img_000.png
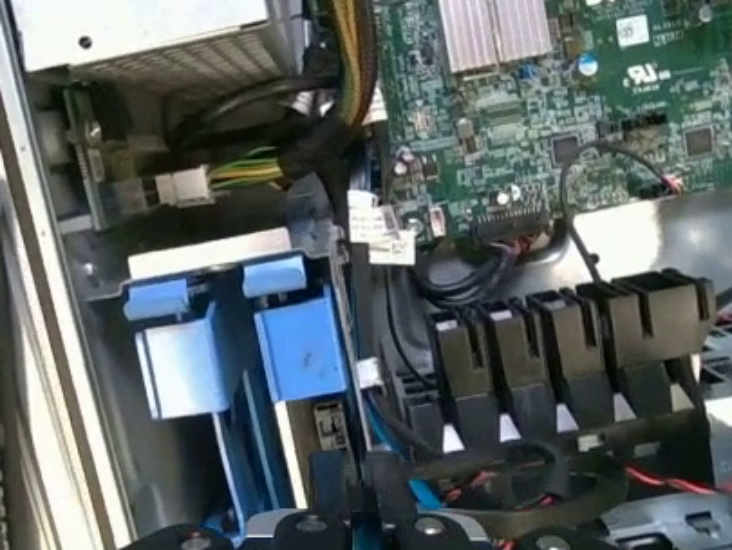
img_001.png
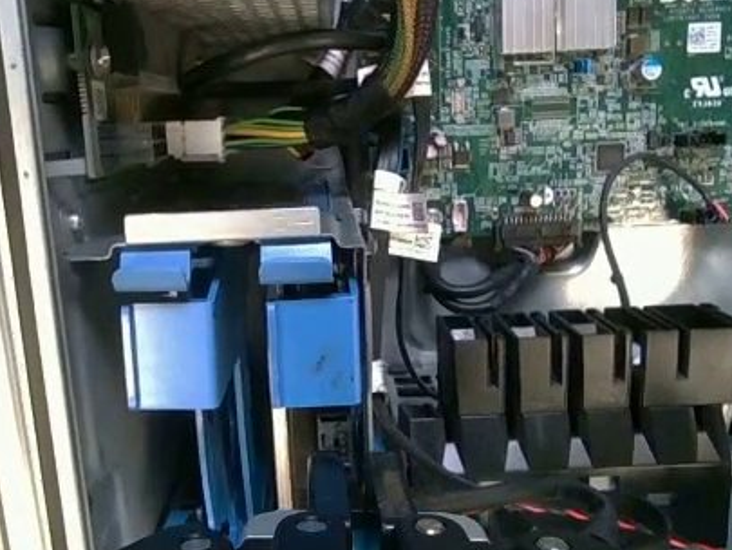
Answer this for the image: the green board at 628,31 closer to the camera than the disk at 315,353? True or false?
False.
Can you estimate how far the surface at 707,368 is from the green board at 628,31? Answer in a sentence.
A string stretched from the green board at 628,31 to the surface at 707,368 would measure 137 millimeters.
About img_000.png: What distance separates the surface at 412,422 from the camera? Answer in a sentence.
Looking through the camera, the surface at 412,422 is about 265 millimeters away.
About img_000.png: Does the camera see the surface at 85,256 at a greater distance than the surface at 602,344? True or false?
False.
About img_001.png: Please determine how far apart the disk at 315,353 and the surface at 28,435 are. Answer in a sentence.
The segment joining the disk at 315,353 and the surface at 28,435 has a length of 242 millimeters.
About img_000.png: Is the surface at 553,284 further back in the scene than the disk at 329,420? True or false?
True.
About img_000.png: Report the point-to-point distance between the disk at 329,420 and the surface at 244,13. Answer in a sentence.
distance from the disk at 329,420 to the surface at 244,13 is roughly 114 millimeters
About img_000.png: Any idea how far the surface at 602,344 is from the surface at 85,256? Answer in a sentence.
The direct distance between the surface at 602,344 and the surface at 85,256 works out to 183 millimeters.
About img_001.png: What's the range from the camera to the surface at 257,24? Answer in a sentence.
Looking through the camera, the surface at 257,24 is about 229 millimeters away.
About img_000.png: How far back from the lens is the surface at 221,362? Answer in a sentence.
The surface at 221,362 appears at a camera distance of 200 millimeters.
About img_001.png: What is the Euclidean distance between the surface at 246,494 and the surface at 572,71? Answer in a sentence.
A straight line from the surface at 246,494 to the surface at 572,71 would be 206 millimeters long.
